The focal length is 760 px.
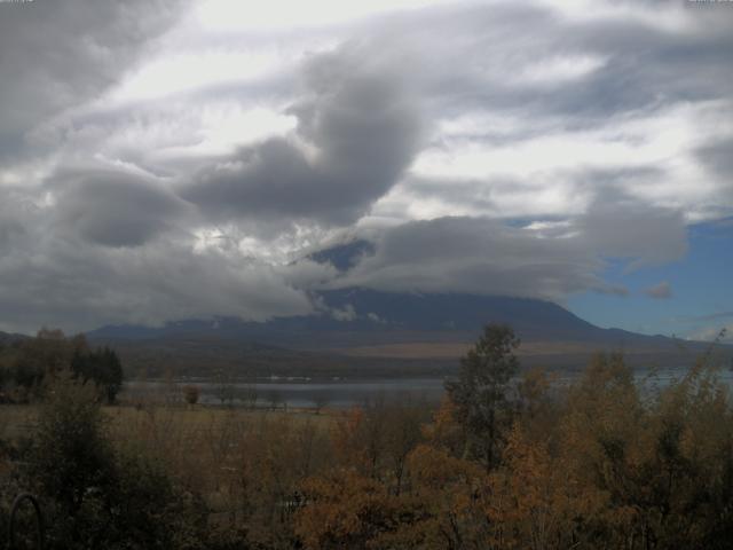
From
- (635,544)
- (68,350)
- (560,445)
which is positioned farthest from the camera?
(68,350)

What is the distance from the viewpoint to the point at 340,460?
19.3m

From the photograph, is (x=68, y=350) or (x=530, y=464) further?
(x=68, y=350)

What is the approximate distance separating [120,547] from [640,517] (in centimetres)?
770

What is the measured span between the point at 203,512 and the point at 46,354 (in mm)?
58301

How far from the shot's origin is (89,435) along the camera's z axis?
11.9m

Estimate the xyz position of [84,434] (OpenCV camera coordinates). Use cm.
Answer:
(-439, 248, 1188)

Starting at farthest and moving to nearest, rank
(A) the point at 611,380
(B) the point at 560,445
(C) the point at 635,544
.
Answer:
1. (A) the point at 611,380
2. (B) the point at 560,445
3. (C) the point at 635,544

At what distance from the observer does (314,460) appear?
19391mm

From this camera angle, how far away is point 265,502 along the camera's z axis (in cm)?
1841

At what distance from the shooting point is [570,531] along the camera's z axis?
461 inches

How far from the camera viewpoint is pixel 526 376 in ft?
96.6

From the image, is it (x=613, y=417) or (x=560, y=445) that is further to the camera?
(x=560, y=445)

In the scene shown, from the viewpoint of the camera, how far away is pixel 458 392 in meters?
27.0

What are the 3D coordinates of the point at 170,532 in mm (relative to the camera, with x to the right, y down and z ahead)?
(-3198, 4187, 12453)

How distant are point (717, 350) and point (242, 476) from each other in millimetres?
11344

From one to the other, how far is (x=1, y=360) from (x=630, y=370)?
53.8 meters

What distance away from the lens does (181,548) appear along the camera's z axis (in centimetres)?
1281

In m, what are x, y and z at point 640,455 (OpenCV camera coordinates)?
(4.05, 2.66, 11.30)

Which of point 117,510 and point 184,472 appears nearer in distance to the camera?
point 117,510

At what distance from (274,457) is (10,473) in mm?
7226

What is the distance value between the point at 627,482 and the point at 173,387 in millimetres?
16094

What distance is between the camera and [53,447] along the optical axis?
11680 millimetres
